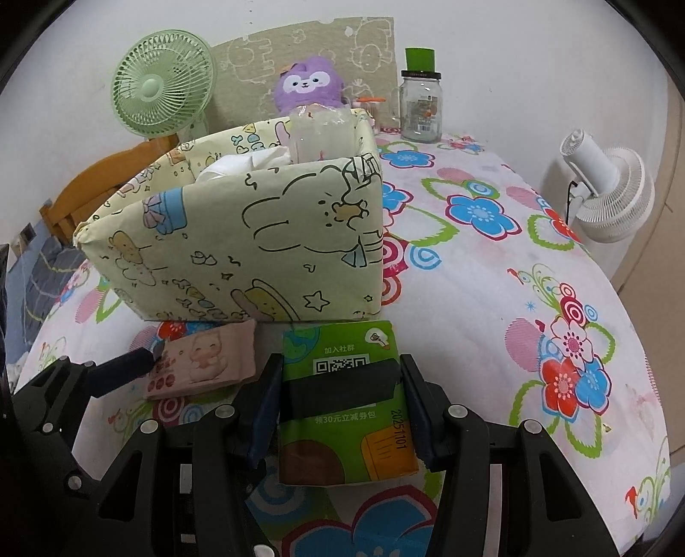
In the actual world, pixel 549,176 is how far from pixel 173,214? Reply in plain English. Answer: Straight line: 0.849 m.
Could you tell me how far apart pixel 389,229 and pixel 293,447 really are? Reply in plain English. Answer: I get 0.184 m.
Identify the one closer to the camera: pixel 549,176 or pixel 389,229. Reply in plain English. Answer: That would be pixel 389,229.
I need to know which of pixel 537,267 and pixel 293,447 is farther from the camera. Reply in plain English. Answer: Probably pixel 537,267.
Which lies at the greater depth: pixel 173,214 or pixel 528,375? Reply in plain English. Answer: My answer is pixel 528,375.
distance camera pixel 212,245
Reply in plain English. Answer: It's 0.111 m away.
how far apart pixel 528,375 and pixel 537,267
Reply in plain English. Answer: The distance is about 0.105 m.
